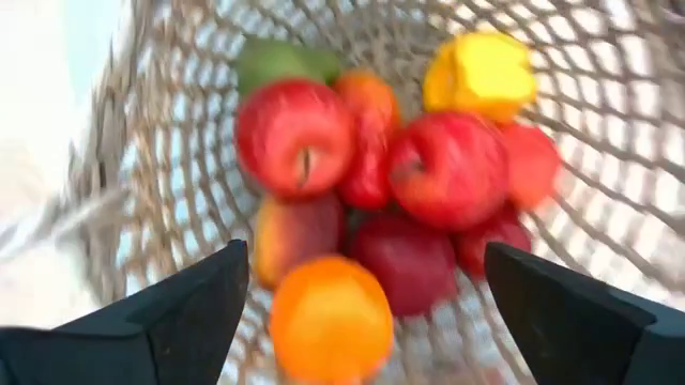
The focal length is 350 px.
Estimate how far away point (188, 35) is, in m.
0.21
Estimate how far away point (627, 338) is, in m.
0.06
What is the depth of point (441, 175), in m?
0.21
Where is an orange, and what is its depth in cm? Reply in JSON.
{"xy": [330, 319], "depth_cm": 17.5}
